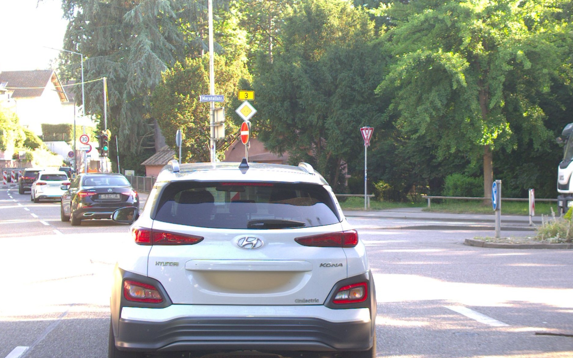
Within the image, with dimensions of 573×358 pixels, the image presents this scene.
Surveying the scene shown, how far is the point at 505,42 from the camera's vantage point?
38.1m

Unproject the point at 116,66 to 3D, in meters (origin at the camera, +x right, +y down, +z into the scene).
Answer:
(-10.92, -7.18, 66.83)

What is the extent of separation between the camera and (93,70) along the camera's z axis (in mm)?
78174

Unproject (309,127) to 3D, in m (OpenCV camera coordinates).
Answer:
(1.00, -2.16, 44.34)

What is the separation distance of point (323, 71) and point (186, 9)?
31.6 meters

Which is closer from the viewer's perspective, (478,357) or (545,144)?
(478,357)

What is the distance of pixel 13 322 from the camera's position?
10.2m

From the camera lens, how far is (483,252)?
774 inches

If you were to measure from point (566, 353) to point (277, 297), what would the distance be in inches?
141

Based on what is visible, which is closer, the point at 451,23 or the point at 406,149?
the point at 451,23

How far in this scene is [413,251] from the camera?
19717 mm

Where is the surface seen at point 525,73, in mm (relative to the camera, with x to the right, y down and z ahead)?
(9123, -4009, 39681)

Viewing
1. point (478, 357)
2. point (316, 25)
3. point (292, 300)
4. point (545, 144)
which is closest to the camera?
point (292, 300)

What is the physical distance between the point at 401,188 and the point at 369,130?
35.5 meters

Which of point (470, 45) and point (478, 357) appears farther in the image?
point (470, 45)

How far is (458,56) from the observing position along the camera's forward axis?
37.0m

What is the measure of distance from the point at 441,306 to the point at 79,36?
61.8 metres

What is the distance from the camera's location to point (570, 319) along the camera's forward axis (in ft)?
37.0

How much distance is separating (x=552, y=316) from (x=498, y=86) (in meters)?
28.1

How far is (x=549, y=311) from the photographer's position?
39.2ft

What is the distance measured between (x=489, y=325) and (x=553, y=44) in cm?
2849

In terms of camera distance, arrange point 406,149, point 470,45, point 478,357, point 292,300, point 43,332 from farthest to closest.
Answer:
point 406,149
point 470,45
point 43,332
point 478,357
point 292,300

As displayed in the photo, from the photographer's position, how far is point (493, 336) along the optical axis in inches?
385
